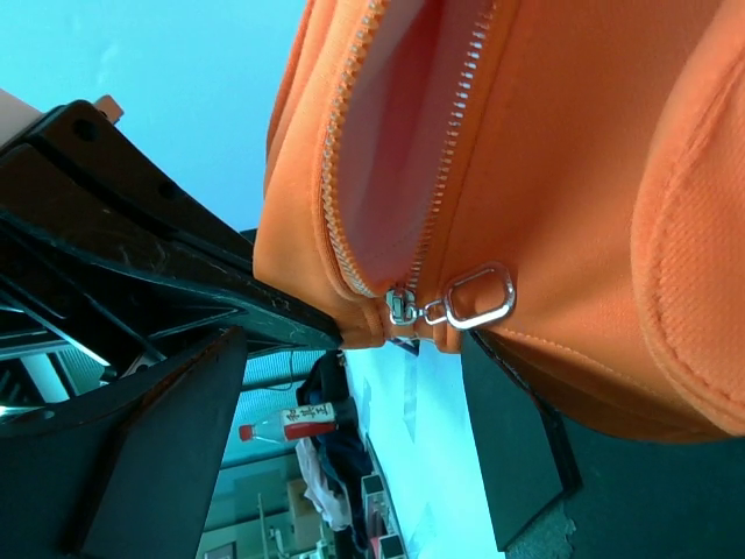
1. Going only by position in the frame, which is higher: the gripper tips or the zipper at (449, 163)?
the zipper at (449, 163)
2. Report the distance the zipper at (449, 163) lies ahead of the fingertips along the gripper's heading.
17 millimeters
